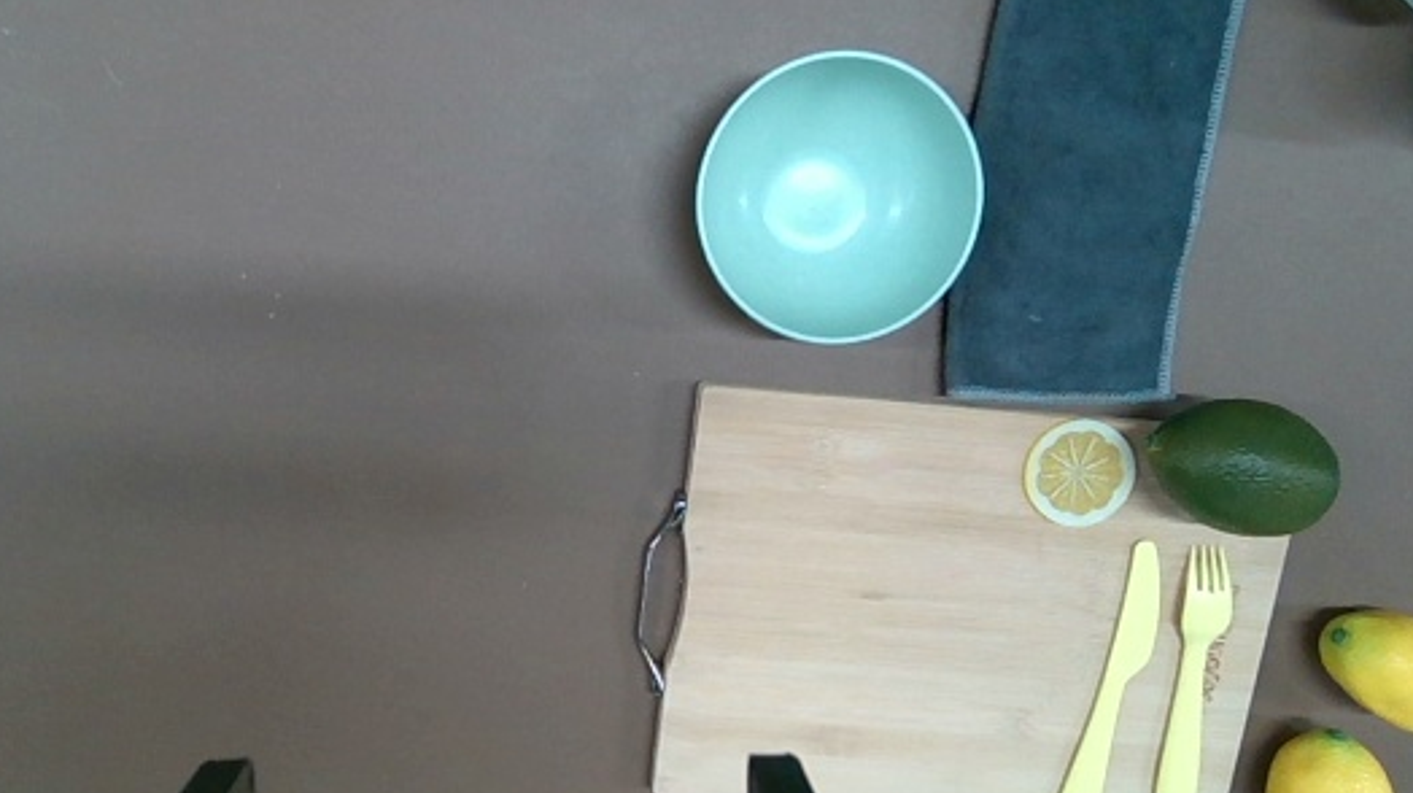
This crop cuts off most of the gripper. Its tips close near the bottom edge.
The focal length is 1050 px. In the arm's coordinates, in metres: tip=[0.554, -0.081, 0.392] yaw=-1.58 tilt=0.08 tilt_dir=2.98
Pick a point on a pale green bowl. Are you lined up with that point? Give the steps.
Pale green bowl: at (842, 195)
Where the gripper would land: (552, 380)
Offset right in the image ≈ 0.146 m
Offset up in the image ≈ 0.093 m
Image right, in the arm's axes = (cos(yaw), sin(yaw)) = (cos(-1.58), sin(-1.58)) = (-0.009, -1.000)
Image up, in the arm's axes = (-sin(yaw), cos(yaw)) = (1.000, -0.009)
Move = offset right × image right + offset up × image up = 0.146 × (-0.009, -1.000) + 0.093 × (1.000, -0.009) = (0.092, -0.147) m
Goal = tip + move = (0.554, -0.081) + (0.092, -0.147) = (0.646, -0.228) m
Length of the move = √(0.092² + (-0.147)²) = 0.173 m
Lined up (within 0.02 m)? 0.173 ≥ 0.02, so no
